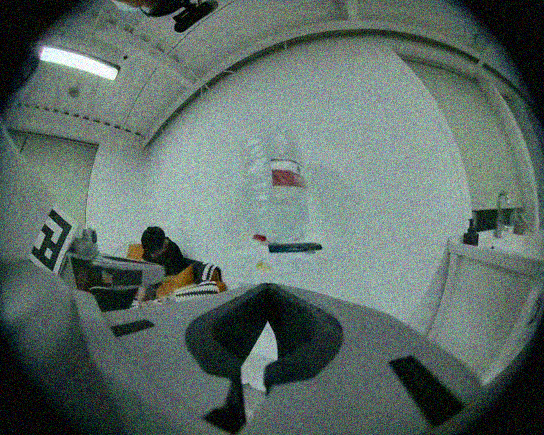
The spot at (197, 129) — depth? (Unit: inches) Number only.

45.0

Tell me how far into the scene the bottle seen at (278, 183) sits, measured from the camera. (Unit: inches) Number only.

16.9

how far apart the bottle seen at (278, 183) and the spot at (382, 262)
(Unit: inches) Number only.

23.6

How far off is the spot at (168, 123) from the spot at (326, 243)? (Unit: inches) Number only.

114.1

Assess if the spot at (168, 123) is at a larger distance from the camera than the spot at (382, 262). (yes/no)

Yes.

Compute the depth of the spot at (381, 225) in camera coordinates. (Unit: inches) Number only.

19.8

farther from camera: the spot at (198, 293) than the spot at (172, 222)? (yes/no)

No.

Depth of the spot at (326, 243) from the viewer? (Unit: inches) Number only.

23.9

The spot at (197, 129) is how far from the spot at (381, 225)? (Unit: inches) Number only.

69.6

